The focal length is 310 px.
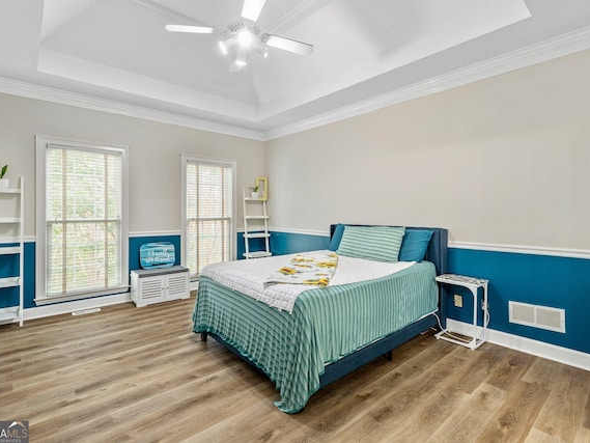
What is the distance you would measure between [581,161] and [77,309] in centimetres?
553

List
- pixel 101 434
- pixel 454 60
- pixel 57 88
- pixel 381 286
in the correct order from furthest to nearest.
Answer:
pixel 57 88
pixel 454 60
pixel 381 286
pixel 101 434

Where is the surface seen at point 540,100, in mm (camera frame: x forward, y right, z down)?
(2766, 2182, -1077)

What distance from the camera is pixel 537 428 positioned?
186 centimetres

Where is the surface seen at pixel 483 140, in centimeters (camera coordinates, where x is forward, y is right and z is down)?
(309, 187, -80)

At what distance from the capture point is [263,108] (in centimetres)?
485

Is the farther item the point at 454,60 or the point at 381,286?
the point at 454,60

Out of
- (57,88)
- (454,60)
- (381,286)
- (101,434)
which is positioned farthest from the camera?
(57,88)

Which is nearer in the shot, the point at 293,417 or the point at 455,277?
the point at 293,417

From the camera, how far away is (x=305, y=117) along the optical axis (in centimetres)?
483

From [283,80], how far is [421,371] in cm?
379

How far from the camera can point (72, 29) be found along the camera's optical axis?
3179 millimetres

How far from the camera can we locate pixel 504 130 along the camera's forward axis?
2.96 metres

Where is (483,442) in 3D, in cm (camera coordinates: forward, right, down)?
(175, 106, 124)

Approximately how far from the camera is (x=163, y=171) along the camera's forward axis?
4586mm

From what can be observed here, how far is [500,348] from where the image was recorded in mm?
2934

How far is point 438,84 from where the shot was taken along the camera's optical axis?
3384 mm

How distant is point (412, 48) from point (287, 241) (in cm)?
335

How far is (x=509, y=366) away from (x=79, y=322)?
4369 mm

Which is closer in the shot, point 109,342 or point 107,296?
point 109,342

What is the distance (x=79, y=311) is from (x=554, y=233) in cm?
519

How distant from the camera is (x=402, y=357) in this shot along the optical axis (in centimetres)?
279

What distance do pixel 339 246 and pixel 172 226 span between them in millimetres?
2534
